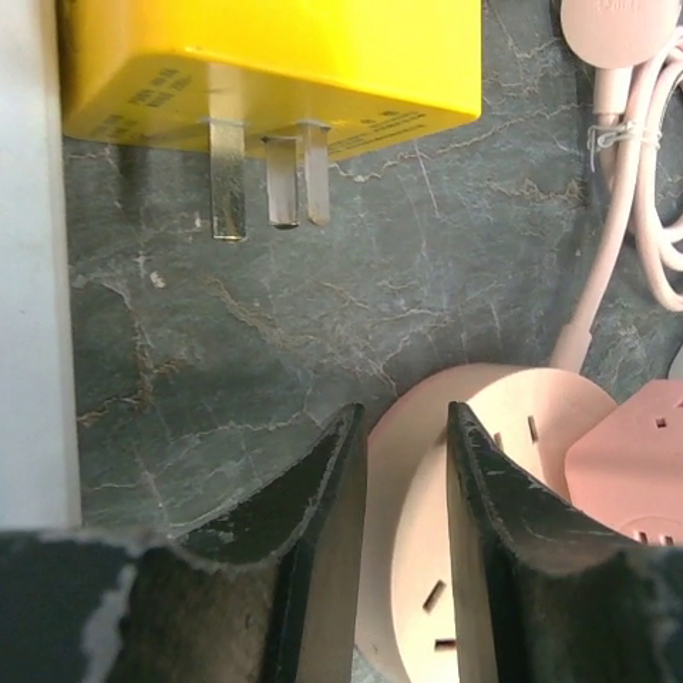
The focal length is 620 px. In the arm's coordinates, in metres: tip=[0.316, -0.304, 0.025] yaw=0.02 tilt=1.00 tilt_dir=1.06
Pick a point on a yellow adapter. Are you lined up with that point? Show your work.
Yellow adapter: at (278, 81)
Where the gripper would land if lowered straight down: (354, 408)
Error right in the image ≈ -0.049 m
Error up in the image ≈ 0.060 m
Image right, in the arm's axes = (cos(yaw), sin(yaw)) = (cos(0.02), sin(0.02)) = (1.000, 0.020)
Image up, in the arm's axes = (-sin(yaw), cos(yaw)) = (-0.020, 1.000)
Move = error right · image right + error up · image up = -0.049 · (1.000, 0.020) + 0.060 · (-0.020, 1.000) = (-0.050, 0.059) m
Target = tip + move = (0.316, -0.304) + (-0.050, 0.059) = (0.266, -0.245) m
Length of the move = √((-0.050)² + 0.059²) = 0.077 m
Lined up (within 0.02 m)? 0.077 ≥ 0.02, so no
